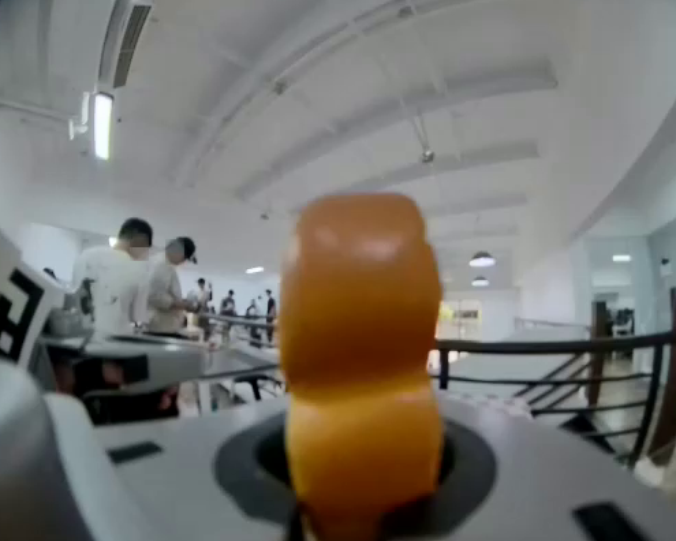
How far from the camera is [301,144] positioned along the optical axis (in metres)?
3.010

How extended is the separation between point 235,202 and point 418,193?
4018 mm

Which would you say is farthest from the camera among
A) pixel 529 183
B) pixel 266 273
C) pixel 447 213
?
pixel 266 273

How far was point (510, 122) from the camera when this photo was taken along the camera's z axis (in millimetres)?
1971

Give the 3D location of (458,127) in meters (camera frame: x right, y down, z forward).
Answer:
(1.655, -2.087, 2.367)

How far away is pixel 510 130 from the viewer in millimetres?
2108

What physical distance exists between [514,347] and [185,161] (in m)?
4.611

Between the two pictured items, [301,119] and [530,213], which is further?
[530,213]

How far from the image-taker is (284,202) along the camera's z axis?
4881 millimetres

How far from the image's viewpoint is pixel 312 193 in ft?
14.961

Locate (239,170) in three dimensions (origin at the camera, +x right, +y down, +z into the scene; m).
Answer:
(-1.829, -1.870, 3.511)

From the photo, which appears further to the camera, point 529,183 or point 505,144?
point 529,183

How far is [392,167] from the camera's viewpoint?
3.548 metres

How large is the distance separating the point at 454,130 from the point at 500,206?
2.285 meters

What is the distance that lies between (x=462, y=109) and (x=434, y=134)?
0.588 m

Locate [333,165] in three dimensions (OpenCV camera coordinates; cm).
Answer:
(-9.6, -192.7, 362.4)

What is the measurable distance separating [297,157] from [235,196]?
6.509 ft

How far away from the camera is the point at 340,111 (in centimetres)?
239.2

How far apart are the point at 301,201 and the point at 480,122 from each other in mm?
3930

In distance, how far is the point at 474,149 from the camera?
2.699m

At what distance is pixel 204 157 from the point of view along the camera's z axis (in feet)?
9.066

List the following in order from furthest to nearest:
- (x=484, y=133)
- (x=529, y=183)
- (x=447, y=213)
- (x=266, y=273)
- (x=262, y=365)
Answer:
(x=266, y=273) > (x=447, y=213) > (x=529, y=183) > (x=484, y=133) > (x=262, y=365)

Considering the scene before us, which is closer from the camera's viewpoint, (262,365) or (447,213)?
(262,365)
